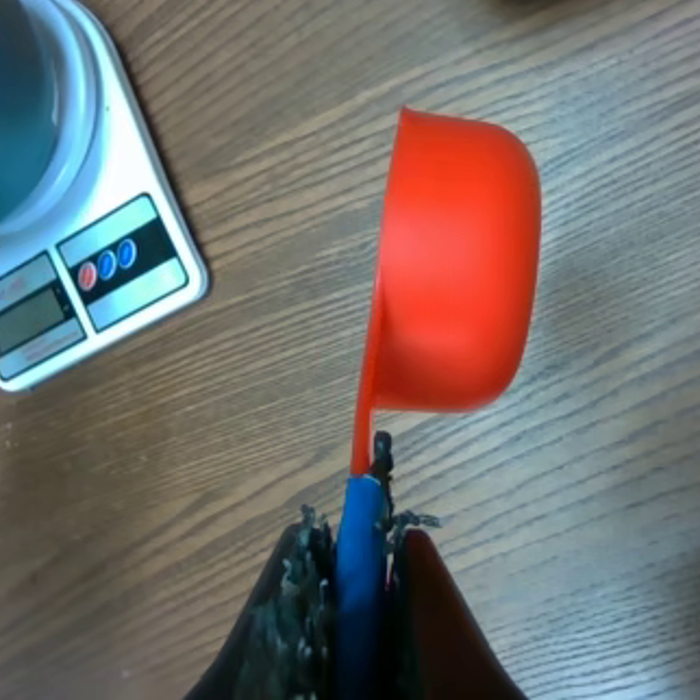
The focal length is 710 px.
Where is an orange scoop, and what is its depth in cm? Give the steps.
Location: (459, 225)
Opposite edges: (374, 291), (529, 312)
Size in the image = sqrt((529 - 374)^2 + (312 - 291)^2) = 156 px
Physical size: about 2.8 cm
Distance = focal length * physical size / size in the image = 710 * 2.8 / 156 = 12.7 cm
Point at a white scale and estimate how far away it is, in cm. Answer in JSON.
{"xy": [83, 268], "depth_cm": 39.2}
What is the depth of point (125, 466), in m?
0.407
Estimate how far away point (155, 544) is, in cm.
40.0
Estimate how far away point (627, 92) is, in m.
0.326
